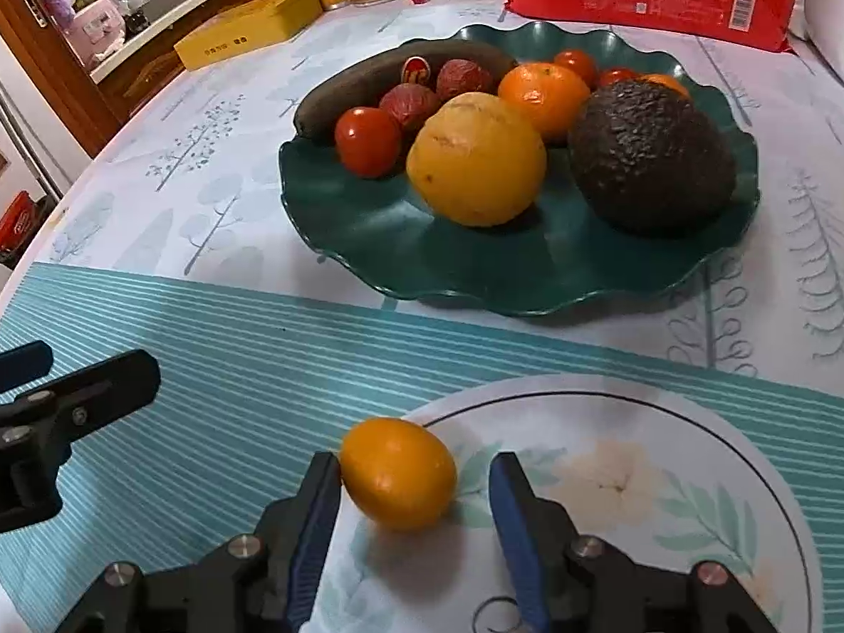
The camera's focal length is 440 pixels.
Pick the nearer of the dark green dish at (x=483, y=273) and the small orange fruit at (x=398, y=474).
the small orange fruit

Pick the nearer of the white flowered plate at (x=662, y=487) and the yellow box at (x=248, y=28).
the white flowered plate

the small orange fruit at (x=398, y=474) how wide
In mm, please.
roughly 37 mm

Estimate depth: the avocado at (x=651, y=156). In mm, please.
roughly 123 mm

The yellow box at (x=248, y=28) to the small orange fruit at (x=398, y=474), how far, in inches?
roughly 20.7 in

